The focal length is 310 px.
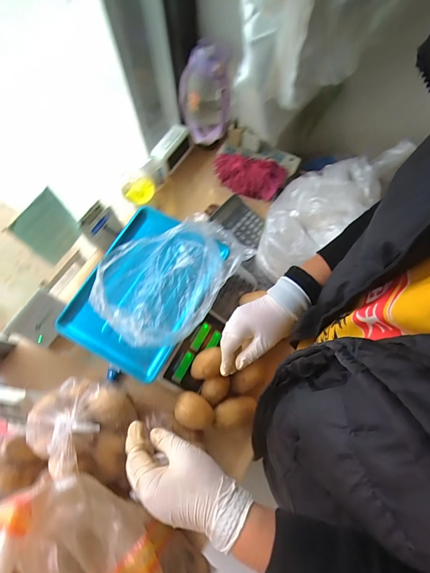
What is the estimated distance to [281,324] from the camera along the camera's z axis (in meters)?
0.428

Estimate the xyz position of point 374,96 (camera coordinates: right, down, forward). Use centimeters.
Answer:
(47.3, -56.3, 91.4)

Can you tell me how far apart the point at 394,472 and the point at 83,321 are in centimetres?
60.0

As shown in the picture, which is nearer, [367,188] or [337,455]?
[337,455]

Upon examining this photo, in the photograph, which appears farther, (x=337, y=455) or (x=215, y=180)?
(x=215, y=180)

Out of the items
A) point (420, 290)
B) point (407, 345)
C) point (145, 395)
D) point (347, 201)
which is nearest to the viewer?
point (407, 345)

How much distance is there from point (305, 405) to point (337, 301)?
0.128 m

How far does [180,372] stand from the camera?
65.4cm

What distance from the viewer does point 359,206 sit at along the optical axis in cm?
63.3

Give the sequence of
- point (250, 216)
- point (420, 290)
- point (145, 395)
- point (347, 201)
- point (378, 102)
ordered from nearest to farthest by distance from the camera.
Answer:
1. point (420, 290)
2. point (347, 201)
3. point (145, 395)
4. point (250, 216)
5. point (378, 102)

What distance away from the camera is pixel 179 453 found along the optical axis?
1.071ft

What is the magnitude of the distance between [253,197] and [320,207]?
9.56 inches

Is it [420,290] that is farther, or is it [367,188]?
[367,188]

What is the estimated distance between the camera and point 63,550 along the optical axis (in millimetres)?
397

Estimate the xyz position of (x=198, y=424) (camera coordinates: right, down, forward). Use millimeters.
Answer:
(-33, 271, 604)

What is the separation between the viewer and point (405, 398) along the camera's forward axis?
0.430 feet

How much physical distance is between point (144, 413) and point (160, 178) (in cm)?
60.3

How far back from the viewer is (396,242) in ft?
0.792

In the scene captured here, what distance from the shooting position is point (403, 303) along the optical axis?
0.807 ft

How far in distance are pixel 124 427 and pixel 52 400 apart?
0.135 meters

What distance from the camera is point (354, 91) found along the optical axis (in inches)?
35.15

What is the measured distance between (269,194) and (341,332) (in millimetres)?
589

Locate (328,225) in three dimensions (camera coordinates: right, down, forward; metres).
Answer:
(0.247, -0.133, 0.669)
